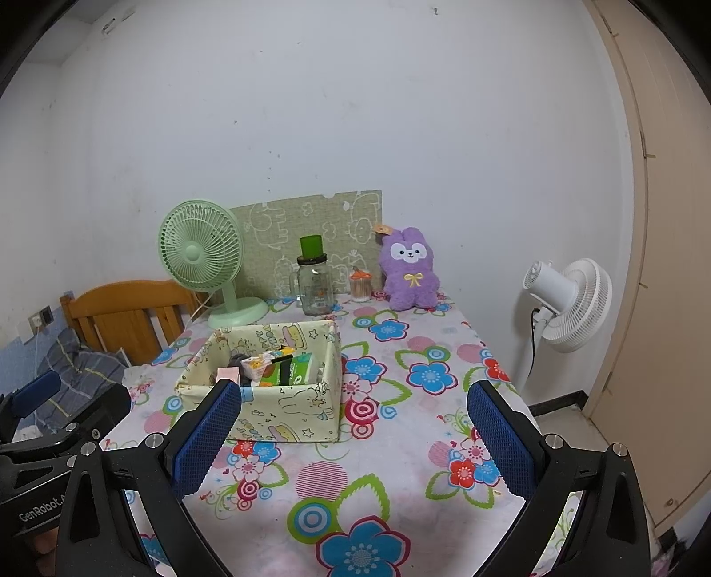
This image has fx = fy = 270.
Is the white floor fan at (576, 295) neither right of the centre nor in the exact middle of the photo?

No.

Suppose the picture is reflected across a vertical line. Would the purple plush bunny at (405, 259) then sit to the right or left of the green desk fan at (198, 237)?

Left.

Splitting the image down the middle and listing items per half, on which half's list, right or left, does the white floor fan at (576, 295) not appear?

Left.

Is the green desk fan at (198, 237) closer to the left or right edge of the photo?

Left.

